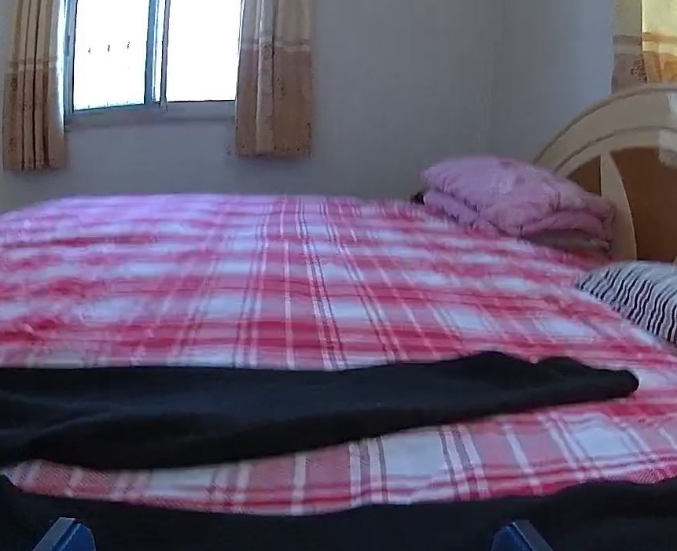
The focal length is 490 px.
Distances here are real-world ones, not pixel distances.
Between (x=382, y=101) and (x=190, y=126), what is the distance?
0.966m

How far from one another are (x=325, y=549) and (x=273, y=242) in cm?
77.7

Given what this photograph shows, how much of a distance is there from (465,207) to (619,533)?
4.083ft

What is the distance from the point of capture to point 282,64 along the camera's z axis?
7.116 ft

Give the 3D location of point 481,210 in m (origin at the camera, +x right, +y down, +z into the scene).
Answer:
(0.401, -0.194, 1.319)

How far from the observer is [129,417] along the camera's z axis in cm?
33.0

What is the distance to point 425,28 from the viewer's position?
2.282 metres

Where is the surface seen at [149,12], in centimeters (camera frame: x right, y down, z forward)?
(-93.5, -147.3, 218.4)

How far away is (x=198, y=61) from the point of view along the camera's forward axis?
7.572 ft

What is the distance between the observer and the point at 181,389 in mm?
410

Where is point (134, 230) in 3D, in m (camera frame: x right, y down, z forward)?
(-0.460, -0.119, 1.038)

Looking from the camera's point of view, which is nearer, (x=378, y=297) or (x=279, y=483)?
(x=279, y=483)

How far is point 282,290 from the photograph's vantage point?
69.7cm

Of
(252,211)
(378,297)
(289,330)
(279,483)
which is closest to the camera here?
(279,483)

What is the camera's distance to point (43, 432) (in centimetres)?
30.5

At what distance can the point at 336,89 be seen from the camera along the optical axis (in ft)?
7.639

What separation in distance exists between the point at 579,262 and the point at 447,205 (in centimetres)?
51.5

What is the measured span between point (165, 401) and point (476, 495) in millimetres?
264

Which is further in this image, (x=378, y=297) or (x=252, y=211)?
(x=252, y=211)

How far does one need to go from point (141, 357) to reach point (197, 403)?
0.123 meters

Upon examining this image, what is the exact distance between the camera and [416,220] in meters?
1.350

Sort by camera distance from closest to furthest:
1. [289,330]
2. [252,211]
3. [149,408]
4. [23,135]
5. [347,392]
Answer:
[149,408]
[347,392]
[289,330]
[252,211]
[23,135]

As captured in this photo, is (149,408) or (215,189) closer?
(149,408)
